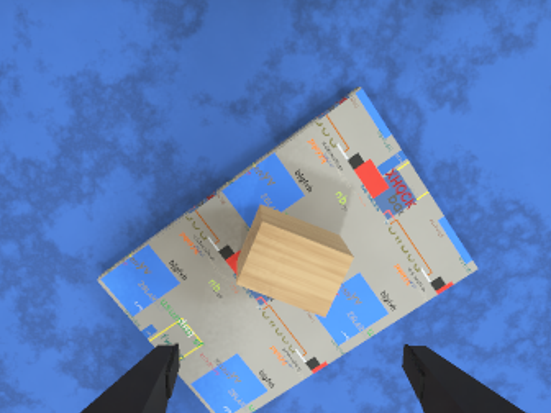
If I'm looking through this camera, how far away is the book at (264,335) (m)?
approximately 0.290 meters

How far off is the spot at (318,251) from whoever took this picture (m)?
approximately 0.240 meters

Tell me the distance between the camera and the block at (292,261). (in m)
approximately 0.240 meters

Give an estimate of the distance between the book at (264,335) and the block at (292,261). (in m)
approximately 0.070 meters

how far away is the spot at (4,131) from the camera in this shot
(in m)
approximately 0.268 meters

At what distance from the camera does the spot at (76,356) appear (m)?
approximately 0.297 meters

